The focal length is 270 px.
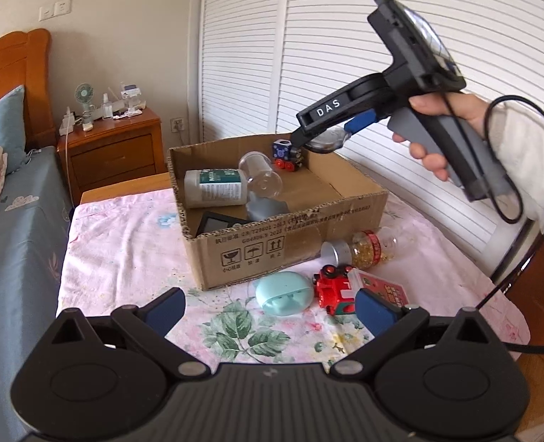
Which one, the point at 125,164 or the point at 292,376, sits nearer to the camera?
the point at 292,376

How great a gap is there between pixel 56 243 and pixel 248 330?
28.31 inches

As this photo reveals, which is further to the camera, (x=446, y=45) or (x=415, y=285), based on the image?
(x=446, y=45)

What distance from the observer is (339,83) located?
62.6cm

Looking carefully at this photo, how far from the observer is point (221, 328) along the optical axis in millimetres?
243

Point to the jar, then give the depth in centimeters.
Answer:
(362, 248), 29.4 centimeters

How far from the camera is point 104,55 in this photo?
0.97 metres

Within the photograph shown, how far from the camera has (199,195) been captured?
34.1 centimetres

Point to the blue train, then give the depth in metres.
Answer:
[288,154], 0.465 metres

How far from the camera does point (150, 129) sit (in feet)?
3.35

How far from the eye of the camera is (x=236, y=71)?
3.396ft

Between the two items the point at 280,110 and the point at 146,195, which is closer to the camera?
the point at 146,195

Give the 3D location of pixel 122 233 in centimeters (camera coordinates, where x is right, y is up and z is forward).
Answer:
(-21.7, -1.7, 34.1)

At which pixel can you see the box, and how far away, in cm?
[291, 245], 29.1 cm

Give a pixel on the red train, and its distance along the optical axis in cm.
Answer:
(334, 291), 26.0 cm

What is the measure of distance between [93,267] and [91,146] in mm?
869

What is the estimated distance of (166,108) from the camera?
1385 mm

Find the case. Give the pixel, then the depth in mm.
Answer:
[284,295], 258 mm

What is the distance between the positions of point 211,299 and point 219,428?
0.24 m

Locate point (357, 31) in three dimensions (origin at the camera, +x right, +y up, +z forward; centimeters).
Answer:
(21.4, 47.2, 51.2)

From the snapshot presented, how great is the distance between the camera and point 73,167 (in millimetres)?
870

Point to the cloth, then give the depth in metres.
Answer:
[131,238], 0.335 metres

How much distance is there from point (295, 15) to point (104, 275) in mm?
834
